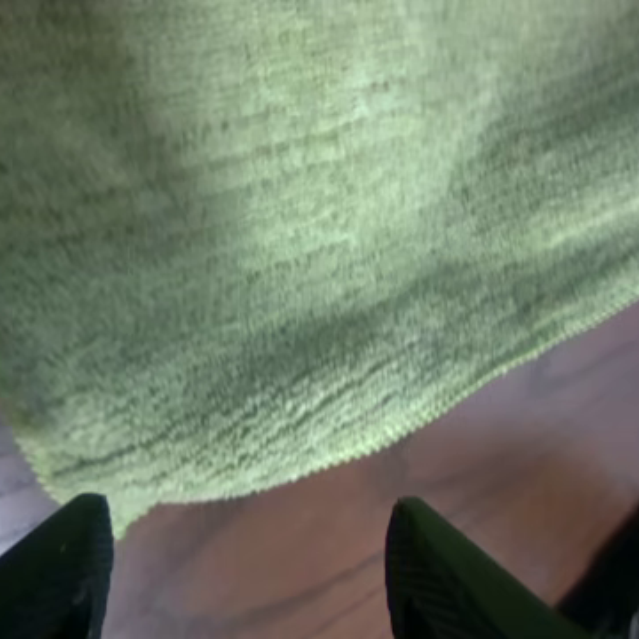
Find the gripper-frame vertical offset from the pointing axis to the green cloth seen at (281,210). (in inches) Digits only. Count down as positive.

-1.4

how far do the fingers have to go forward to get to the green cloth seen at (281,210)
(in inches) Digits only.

2.6

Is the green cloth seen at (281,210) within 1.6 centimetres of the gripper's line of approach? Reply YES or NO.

NO

